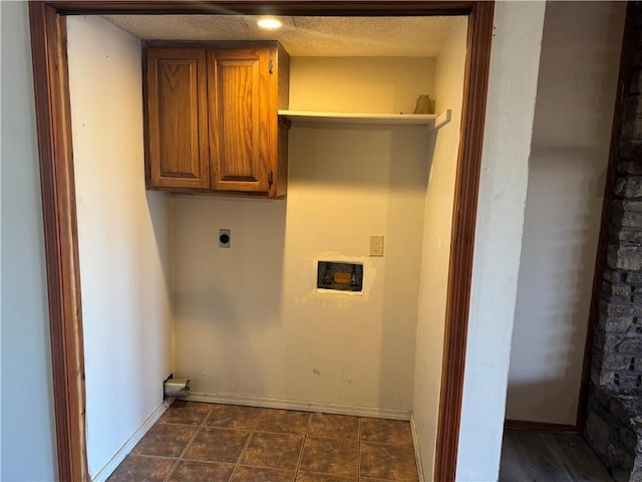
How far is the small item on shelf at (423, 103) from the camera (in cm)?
227.7
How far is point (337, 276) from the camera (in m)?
2.641
